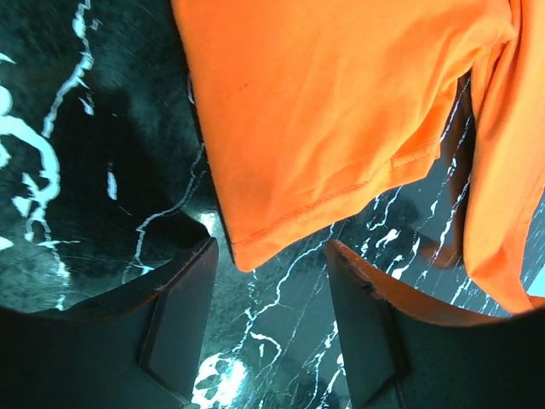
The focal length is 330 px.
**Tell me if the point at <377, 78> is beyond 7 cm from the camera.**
Yes

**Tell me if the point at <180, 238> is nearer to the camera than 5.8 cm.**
No

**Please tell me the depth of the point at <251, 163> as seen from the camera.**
About 14.5 cm

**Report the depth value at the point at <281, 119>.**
About 14.4 cm

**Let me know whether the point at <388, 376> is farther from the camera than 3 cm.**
Yes

